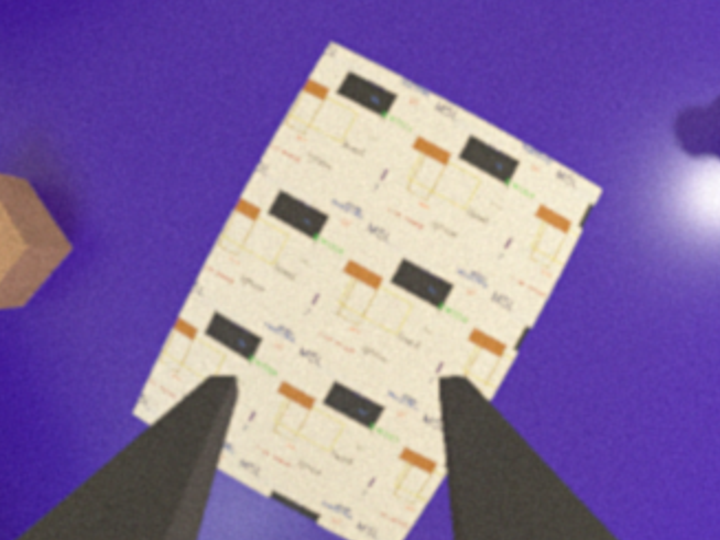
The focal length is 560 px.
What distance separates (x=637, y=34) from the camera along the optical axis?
34.7cm

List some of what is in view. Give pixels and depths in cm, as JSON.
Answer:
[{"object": "box", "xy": [1, 241], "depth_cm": 32.4}]

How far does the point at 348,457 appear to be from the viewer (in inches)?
14.45

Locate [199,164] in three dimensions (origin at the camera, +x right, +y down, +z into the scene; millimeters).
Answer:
(-111, -71, 371)

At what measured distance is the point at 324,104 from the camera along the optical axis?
1.194 feet

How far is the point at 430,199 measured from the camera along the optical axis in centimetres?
36.0

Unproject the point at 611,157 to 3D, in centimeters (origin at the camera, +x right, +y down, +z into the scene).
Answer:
(17.1, -7.5, 35.1)

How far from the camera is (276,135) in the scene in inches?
14.43

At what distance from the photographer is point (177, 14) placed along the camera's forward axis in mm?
371

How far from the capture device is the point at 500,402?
1.179 feet

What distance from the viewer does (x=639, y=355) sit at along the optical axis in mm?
352
